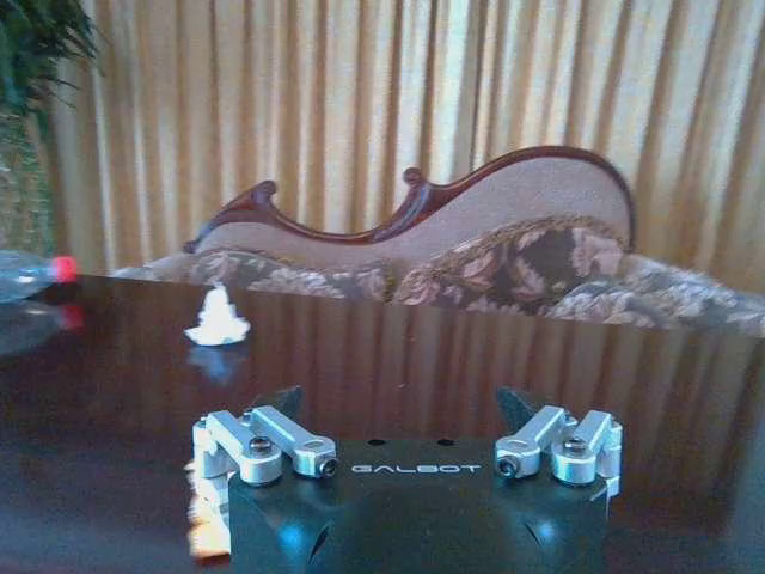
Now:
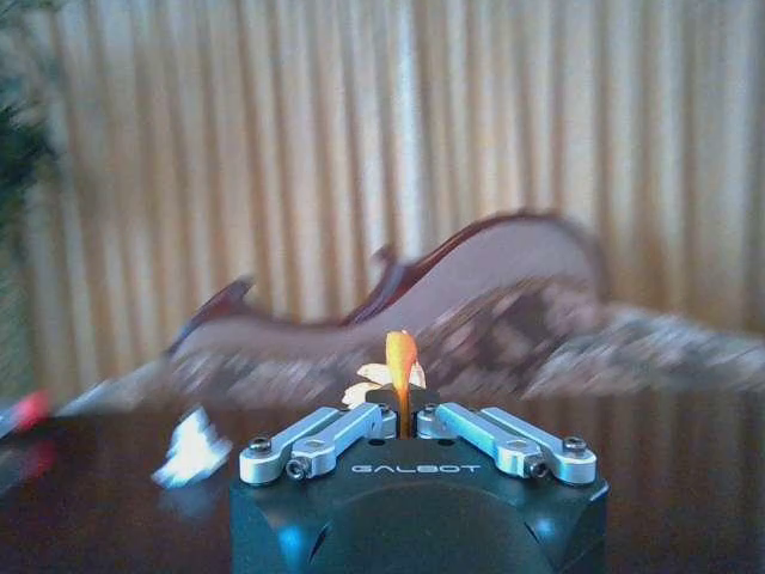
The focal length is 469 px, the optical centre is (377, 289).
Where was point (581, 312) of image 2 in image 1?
[605, 257]
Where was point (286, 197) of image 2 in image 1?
[319, 104]
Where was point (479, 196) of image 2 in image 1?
[521, 127]
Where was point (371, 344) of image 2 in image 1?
[390, 262]
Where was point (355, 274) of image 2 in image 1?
[382, 192]
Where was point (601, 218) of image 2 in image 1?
[642, 166]
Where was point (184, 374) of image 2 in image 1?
[206, 267]
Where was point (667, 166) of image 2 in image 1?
[727, 118]
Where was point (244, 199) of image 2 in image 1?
[276, 100]
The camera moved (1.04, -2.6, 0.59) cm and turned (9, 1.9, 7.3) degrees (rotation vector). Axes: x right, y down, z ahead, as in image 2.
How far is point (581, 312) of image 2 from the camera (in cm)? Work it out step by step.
Same point in image 1: (605, 257)
Lens distortion: small
Corrected for the turn = (605, 257) rotated by (-9, -1.9, -7.3) degrees = (584, 303)
Shift in y = 303 - 312 = -9 px, too small to triangulate
Depth ~ 143.6 cm
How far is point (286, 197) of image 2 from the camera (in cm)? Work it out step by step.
Same point in image 1: (319, 104)
Lens distortion: small
Corrected for the turn = (319, 104) rotated by (-9, -1.9, -7.3) degrees = (289, 193)
Shift in y = 193 - 197 = -4 px, too small to triangulate
Depth ~ 229.3 cm
